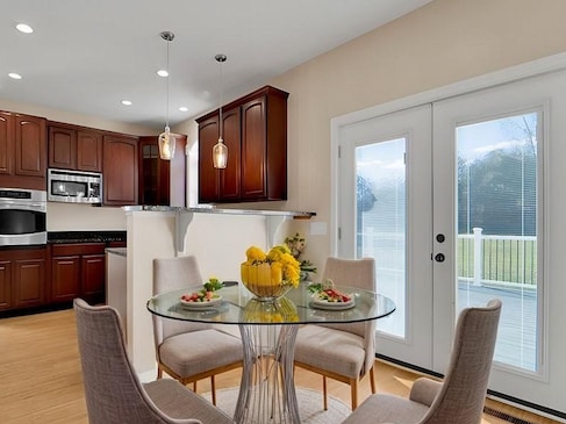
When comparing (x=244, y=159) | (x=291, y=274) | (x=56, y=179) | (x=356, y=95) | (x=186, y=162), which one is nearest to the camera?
(x=291, y=274)

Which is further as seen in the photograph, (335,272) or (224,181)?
(224,181)

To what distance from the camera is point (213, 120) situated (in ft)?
14.2

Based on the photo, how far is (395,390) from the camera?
253cm

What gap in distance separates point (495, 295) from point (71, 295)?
480cm

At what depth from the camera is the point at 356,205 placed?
3.29 metres

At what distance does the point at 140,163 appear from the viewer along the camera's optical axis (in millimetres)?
5532

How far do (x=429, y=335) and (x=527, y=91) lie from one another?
1.77m

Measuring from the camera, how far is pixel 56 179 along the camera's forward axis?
15.2 ft

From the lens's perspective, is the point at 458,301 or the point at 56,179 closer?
the point at 458,301

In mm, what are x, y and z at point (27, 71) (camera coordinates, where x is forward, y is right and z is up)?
(3703, -2766, 1518)

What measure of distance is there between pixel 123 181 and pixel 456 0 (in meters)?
4.65

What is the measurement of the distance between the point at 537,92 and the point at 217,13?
7.37ft

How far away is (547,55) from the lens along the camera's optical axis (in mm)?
2274

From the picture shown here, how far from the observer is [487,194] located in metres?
2.53

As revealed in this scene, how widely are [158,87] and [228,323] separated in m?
3.73

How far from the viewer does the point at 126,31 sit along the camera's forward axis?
2983 millimetres

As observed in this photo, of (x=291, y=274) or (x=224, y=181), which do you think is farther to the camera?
(x=224, y=181)

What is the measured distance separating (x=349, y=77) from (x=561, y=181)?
182cm

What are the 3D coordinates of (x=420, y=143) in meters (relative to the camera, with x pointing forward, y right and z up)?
(2.87, 1.04, 0.52)

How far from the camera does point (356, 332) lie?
2.29 metres

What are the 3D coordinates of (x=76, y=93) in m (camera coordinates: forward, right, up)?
(4.38, -2.63, 1.50)

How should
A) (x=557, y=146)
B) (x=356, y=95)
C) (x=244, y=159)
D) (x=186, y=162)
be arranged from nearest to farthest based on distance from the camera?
(x=557, y=146), (x=356, y=95), (x=244, y=159), (x=186, y=162)
